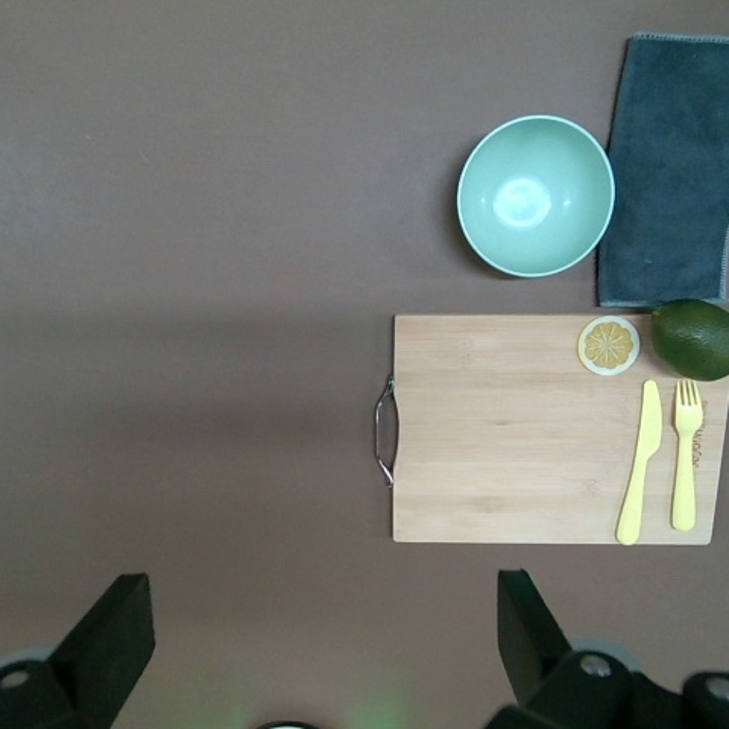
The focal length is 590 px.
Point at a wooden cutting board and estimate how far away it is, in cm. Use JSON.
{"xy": [515, 451], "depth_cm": 58.8}
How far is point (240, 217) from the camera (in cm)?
56.0
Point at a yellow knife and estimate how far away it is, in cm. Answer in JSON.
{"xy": [650, 424], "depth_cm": 57.7}
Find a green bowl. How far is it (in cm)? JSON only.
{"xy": [535, 196], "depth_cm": 54.2}
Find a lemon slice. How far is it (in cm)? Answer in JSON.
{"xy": [609, 342], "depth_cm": 56.1}
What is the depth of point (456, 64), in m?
0.528
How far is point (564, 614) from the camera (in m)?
0.628
